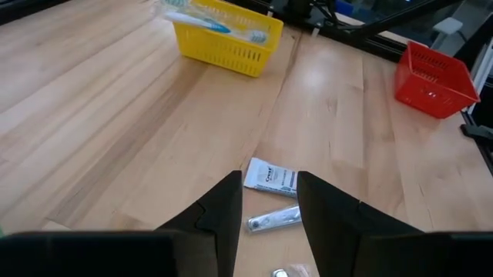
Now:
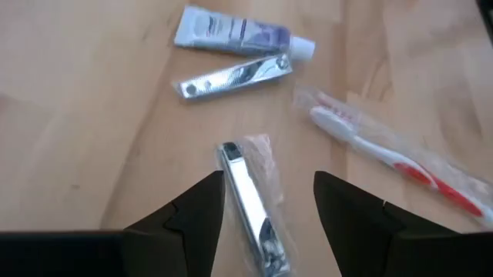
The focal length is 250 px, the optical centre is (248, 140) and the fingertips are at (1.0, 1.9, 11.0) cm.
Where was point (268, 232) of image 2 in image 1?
out of view
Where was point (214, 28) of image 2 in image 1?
[271, 176]
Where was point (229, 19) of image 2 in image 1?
[282, 170]
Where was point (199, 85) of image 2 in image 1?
[261, 221]
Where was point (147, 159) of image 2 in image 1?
out of view
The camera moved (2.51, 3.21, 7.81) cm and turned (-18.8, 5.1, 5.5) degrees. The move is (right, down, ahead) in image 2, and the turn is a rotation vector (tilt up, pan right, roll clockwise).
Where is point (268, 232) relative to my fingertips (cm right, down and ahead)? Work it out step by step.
In image 1: out of view, so can't triangulate
Depth ≈ 13.1 cm
Right of the camera = (x - centre x) * depth / focal length = (268 - 248) * 13.1 / 250 = 1.0 cm
Down from the camera = (y - centre y) * depth / focal length = (232 - 140) * 13.1 / 250 = 4.8 cm
Offset = (right, down, depth) - fingertips = (1.0, 4.8, 13.1) - (1.0, 1.9, 11.0) = (0.0, 2.9, 2.1) cm
Between the fingers? no
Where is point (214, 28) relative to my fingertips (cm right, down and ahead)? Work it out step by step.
In image 1: (271, 176)
Lens distortion: small
Without the rotation = (271, 176) rotated by (18.8, -5.1, -5.5) degrees = (248, 92)
Shift in y = 92 - 28 = 64 px
Pixels from centre = 92 - 140 = -48 px
Depth = (focal length * move down - pixels from centre * move ahead) / shift = (250 * 3.21 - (-48) * 7.81) / 64 = (802.5 - (-374.88)) / 64 = 1177.38 / 64 = 18.4 cm
Right of the camera ≈ -2.5 cm
Down from the camera ≈ -8.4 cm
Offset = (right, down, depth) - fingertips = (-2.5, -8.4, 18.4) - (1.0, 1.9, 11.0) = (-3.5, -10.3, 7.4) cm
Between the fingers? no
